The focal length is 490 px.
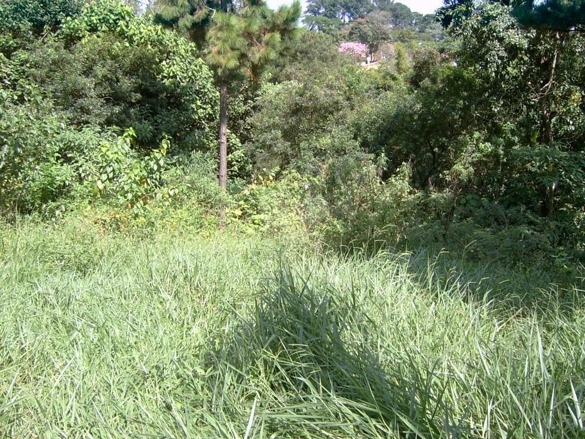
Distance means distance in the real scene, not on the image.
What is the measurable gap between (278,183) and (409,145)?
2.57m

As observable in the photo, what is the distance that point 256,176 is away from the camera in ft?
38.0

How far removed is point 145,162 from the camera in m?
6.98

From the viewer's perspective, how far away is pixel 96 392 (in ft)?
7.83

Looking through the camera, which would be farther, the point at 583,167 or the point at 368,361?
the point at 583,167

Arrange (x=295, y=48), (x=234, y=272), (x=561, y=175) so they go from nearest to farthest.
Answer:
(x=234, y=272) → (x=561, y=175) → (x=295, y=48)

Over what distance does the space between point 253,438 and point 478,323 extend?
4.71 feet

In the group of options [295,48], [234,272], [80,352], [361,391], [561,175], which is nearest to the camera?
[361,391]

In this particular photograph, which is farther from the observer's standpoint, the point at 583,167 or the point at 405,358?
the point at 583,167

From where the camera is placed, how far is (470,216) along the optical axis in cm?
646

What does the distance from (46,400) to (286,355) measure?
1.18 meters

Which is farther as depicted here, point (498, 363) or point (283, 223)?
point (283, 223)

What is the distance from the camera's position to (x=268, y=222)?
22.4ft

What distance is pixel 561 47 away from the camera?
7082 millimetres

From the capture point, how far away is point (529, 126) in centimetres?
761

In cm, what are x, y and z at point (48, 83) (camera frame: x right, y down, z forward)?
(-506, -282, 1022)

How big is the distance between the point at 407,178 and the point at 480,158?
5.28 ft

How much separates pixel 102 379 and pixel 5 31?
11165 mm

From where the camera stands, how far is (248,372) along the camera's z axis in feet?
8.06

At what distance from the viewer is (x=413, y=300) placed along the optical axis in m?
3.00

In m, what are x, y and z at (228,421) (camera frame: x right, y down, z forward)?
(-0.27, 0.85, 2.07)

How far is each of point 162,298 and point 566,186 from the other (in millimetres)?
5104

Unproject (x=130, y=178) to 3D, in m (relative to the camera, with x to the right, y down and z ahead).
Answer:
(-2.17, -0.55, 6.61)
